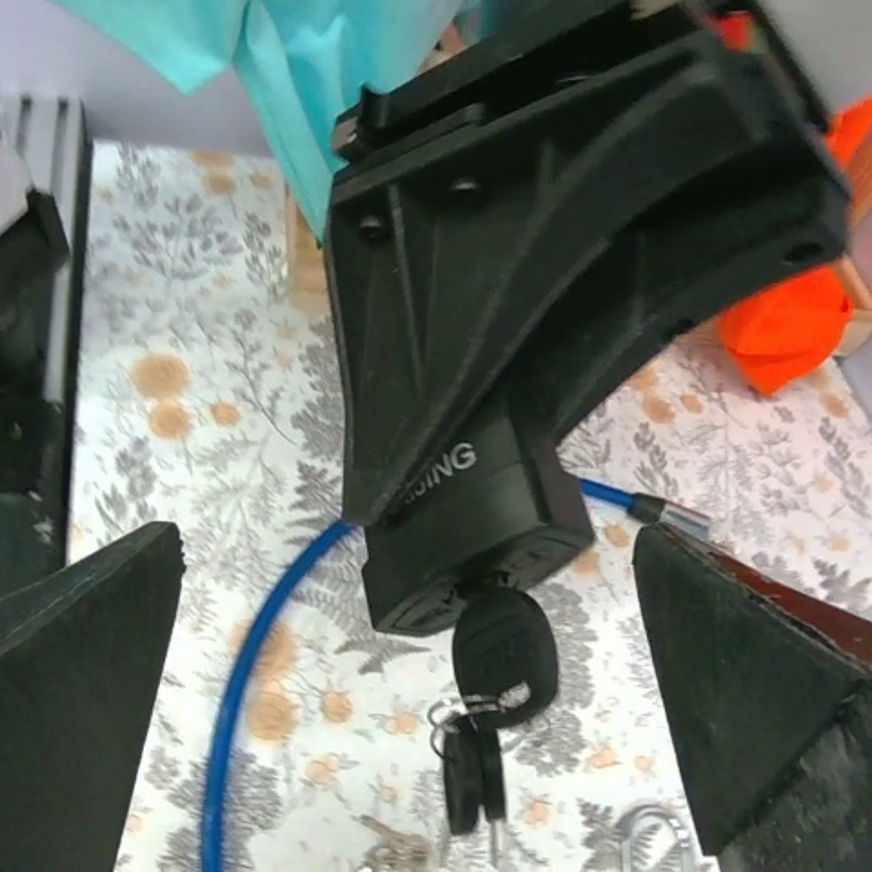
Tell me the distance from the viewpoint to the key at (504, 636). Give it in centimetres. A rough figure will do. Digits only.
16
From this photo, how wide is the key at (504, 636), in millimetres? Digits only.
22
